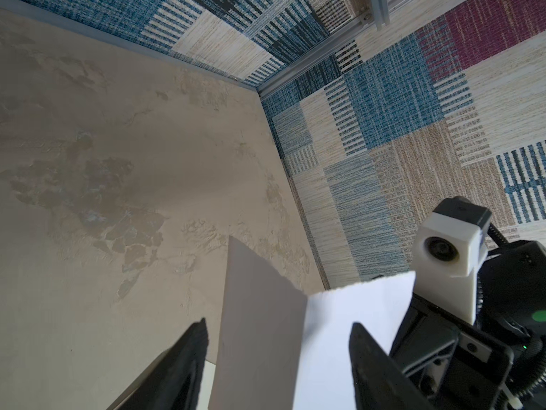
Query: Find the depth of the surface at column 431, row 118.
(A) 23.3 in
(B) 34.9 in
(C) 15.5 in
Result: A
Query: Find the depth of the surface at column 93, row 263.
(A) 11.1 in
(B) 7.5 in
Result: A
Query: Find the depth of the surface at column 313, row 69.
(A) 18.7 in
(B) 28.1 in
(C) 42.2 in
Result: B
Query: Find the depth of the surface at column 518, row 321.
(A) 14.3 in
(B) 8.3 in
Result: B
